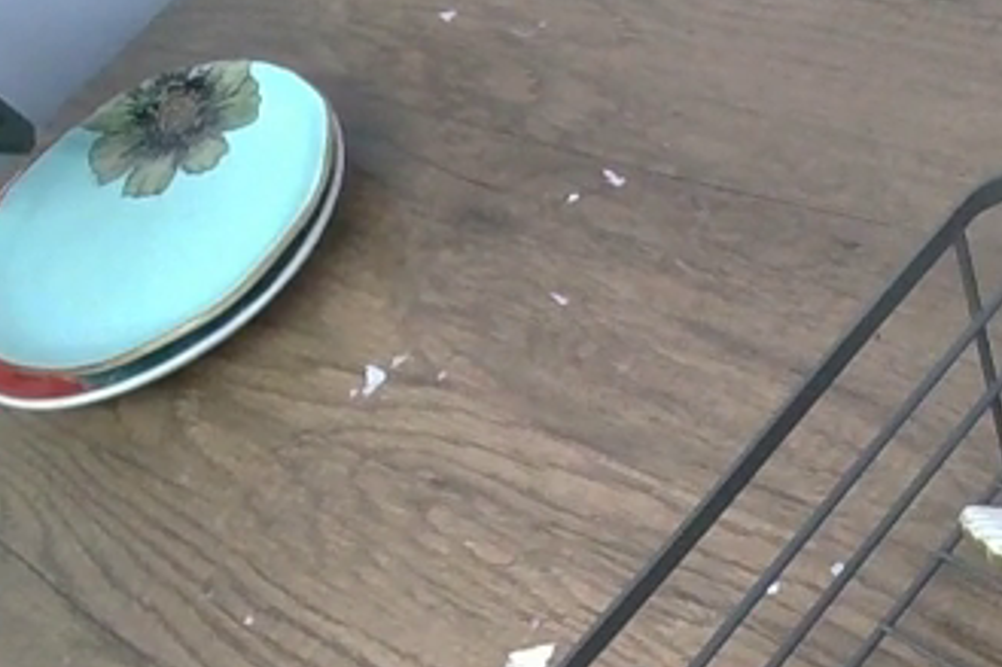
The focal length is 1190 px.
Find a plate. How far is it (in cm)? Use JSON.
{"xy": [141, 226], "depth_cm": 58.5}
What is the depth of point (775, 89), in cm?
53.9
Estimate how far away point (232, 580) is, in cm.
47.1
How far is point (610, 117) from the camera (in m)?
0.559
